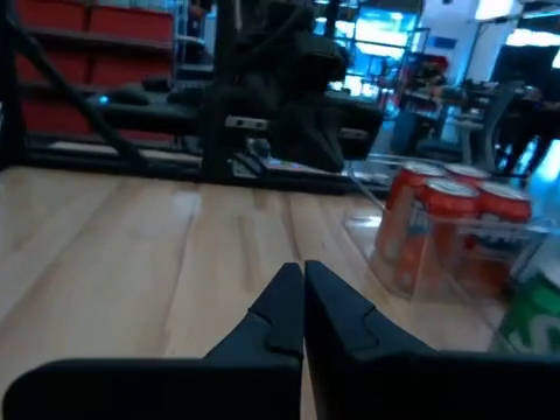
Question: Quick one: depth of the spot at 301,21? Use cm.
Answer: The camera is 38.7 cm from the spot at 301,21.

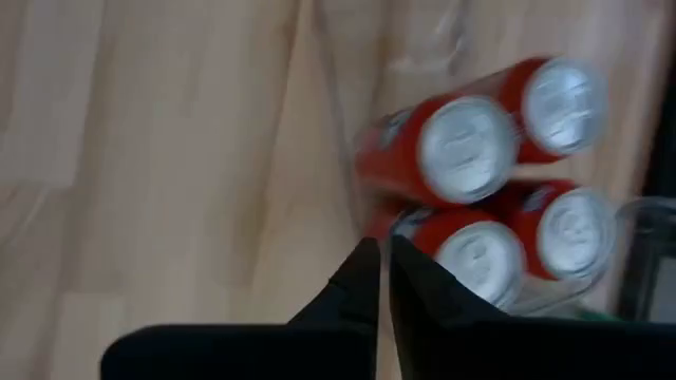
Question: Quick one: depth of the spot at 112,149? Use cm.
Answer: The camera is 25.5 cm from the spot at 112,149.

